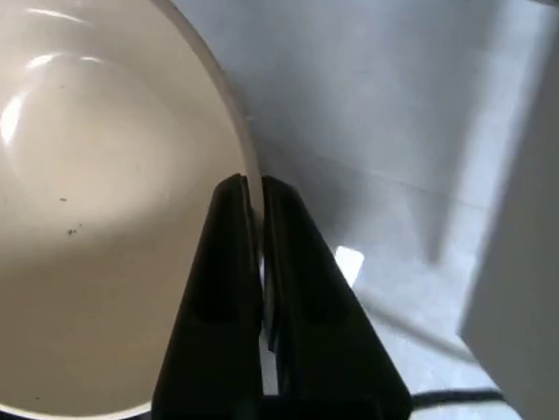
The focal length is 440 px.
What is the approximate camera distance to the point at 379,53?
0.591 meters

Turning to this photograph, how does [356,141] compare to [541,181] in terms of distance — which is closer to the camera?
[541,181]

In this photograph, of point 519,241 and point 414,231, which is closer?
point 519,241

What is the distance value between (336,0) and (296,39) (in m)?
0.068

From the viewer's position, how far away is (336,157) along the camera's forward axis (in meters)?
0.637

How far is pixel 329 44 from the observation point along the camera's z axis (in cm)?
58.9

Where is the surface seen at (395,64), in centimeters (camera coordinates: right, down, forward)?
(15.1, -19.3, 59.4)

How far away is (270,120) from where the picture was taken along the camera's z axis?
2.044 ft

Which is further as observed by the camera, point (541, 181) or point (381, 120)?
point (381, 120)

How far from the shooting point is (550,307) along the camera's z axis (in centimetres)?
41.2

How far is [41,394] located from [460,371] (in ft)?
2.409

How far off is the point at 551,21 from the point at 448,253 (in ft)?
1.087

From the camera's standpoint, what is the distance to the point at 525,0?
18.57 inches

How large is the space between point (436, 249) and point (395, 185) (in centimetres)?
12.0

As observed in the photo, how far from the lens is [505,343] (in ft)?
1.567

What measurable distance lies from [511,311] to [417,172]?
0.767 feet

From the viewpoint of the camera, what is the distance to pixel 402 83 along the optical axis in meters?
0.602

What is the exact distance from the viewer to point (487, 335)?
516 mm

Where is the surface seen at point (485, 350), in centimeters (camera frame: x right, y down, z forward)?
(22.7, 15.7, 51.7)

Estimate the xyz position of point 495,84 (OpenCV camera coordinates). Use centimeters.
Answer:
(27.8, -16.3, 59.7)

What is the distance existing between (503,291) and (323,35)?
37.8cm
